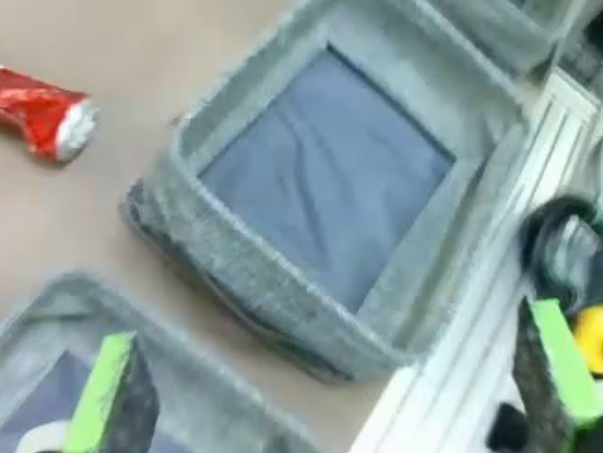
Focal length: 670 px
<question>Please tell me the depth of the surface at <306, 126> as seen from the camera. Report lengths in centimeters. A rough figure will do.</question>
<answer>~55 centimeters</answer>
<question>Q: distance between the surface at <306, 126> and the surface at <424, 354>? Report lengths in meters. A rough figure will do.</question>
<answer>~0.22 meters</answer>
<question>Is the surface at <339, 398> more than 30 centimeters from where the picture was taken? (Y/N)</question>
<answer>Y</answer>
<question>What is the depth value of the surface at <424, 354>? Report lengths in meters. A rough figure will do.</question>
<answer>~0.42 meters</answer>
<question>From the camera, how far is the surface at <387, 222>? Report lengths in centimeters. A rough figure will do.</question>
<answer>~55 centimeters</answer>
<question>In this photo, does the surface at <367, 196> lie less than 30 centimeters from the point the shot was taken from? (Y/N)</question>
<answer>N</answer>
